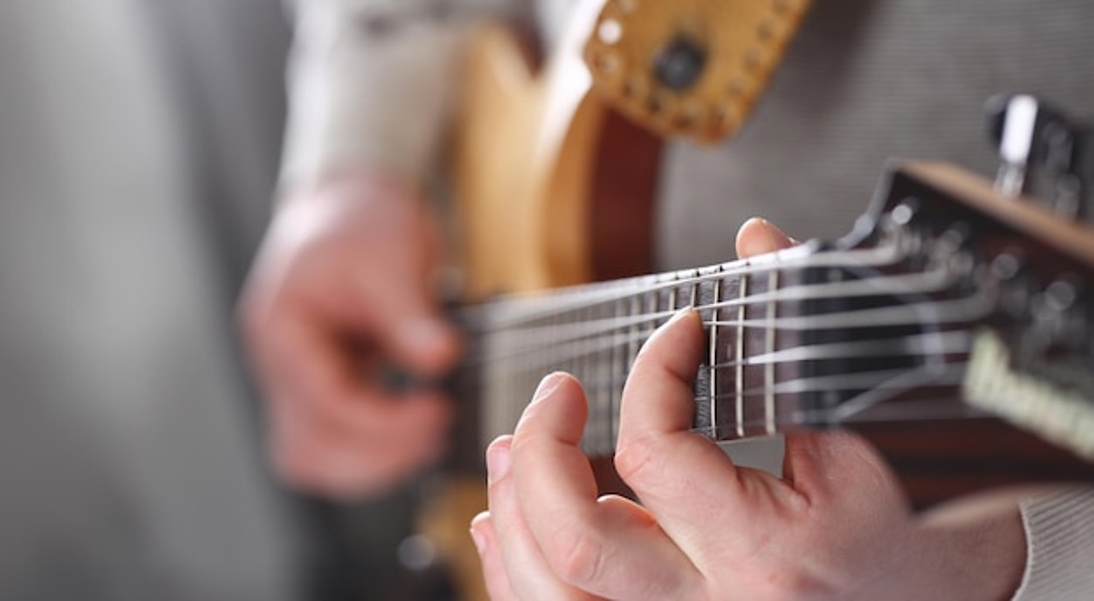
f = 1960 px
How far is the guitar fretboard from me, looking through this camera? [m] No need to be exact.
about 0.93 m
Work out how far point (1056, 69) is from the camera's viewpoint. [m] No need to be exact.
about 1.08 m
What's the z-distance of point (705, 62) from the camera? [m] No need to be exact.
about 1.25 m
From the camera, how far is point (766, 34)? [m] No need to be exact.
about 1.22 m
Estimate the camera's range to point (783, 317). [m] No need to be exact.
about 0.90 m
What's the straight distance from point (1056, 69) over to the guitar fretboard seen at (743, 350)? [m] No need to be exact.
about 0.29 m
